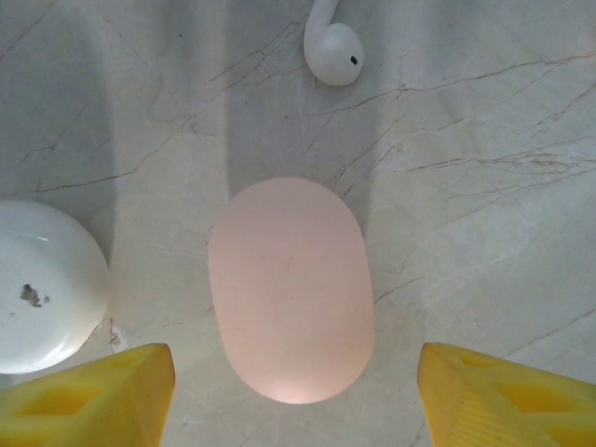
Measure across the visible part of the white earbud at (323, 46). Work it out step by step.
Physical size: about 1.5 cm
Endpoints: (305, 57), (353, 31)
Apparent size = sqrt((353 - 305)^2 + (57 - 31)^2) = 55 px
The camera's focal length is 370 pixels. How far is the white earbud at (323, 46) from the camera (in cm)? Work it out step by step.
Depth = focal length * physical size / apparent size = 370 * 1.5 / 55 = 10.1 cm
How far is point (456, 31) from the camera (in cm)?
10.6
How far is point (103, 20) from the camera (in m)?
0.107
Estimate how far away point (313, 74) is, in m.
0.108
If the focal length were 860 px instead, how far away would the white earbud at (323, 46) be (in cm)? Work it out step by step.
Depth = focal length * physical size / apparent size = 860 * 1.5 / 55 = 23.5 cm
